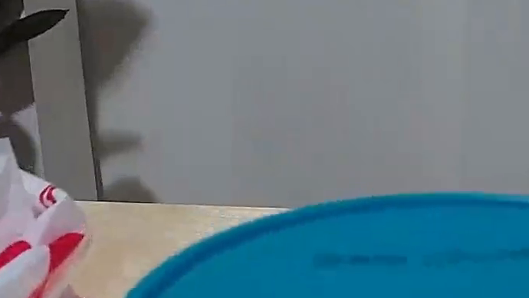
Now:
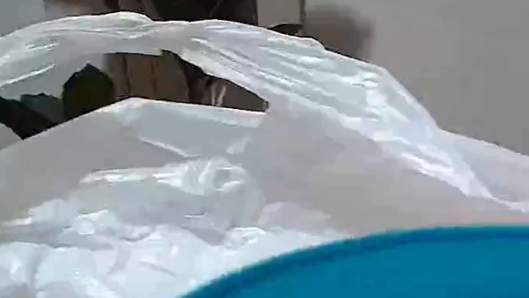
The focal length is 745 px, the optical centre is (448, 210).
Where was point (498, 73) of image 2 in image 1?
[280, 60]
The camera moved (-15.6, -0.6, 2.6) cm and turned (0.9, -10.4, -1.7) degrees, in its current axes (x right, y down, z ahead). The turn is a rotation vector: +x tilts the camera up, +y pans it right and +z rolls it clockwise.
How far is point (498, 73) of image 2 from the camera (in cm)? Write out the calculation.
In image 1: (280, 60)
Lens distortion: small
Without the rotation = (280, 60) rotated by (-0.9, 10.4, 1.7) degrees = (422, 73)
Shift in x = 422 − 498 = -76 px
Pixels from centre = 422 − 448 = -26 px
Depth = (focal length × move right − pixels from centre × move ahead) ÷ shift = (745 × (-15.6) − (-26) × 2.6) ÷ (-76) = (-11622 − (-67.6)) ÷ (-76) = -11554.4 ÷ (-76) = 152.0 cm
